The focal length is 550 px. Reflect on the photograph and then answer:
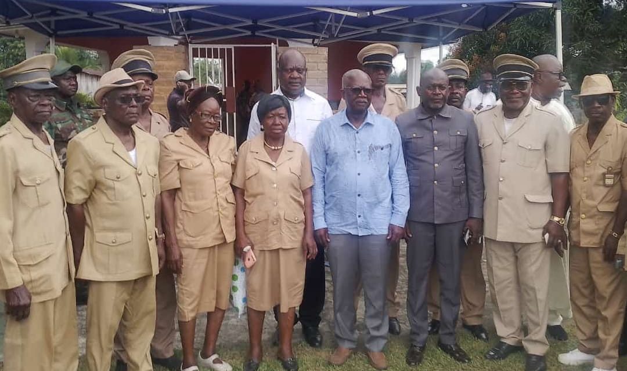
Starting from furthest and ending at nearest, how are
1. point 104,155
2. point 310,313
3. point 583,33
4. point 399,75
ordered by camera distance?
1. point 399,75
2. point 583,33
3. point 310,313
4. point 104,155

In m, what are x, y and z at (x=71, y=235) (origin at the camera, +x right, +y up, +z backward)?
(-1.37, -0.28, -3.11)

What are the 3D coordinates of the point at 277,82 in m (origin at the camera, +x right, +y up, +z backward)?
(-0.60, 1.70, -9.03)

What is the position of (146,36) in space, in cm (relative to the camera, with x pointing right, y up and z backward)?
(-284, 252, -927)

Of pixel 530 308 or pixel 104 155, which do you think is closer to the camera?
pixel 104 155

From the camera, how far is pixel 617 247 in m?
3.44

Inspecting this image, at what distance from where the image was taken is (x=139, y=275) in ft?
10.4

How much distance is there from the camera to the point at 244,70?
42.4ft

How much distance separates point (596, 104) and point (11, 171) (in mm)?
3440

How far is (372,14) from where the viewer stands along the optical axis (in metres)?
7.76

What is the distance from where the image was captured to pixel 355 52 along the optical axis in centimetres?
1256

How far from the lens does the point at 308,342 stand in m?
4.28

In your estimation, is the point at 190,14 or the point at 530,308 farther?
the point at 190,14

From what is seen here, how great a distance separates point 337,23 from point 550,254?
582 cm

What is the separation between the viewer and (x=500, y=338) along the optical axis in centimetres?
411

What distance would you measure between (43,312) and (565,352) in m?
3.53

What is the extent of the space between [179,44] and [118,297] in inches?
259

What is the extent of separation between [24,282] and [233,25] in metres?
6.45

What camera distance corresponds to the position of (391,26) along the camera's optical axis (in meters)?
9.12

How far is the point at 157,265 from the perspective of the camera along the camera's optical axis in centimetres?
325

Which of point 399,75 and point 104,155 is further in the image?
point 399,75

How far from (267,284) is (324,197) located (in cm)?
71

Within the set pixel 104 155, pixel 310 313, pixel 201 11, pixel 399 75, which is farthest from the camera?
pixel 399 75
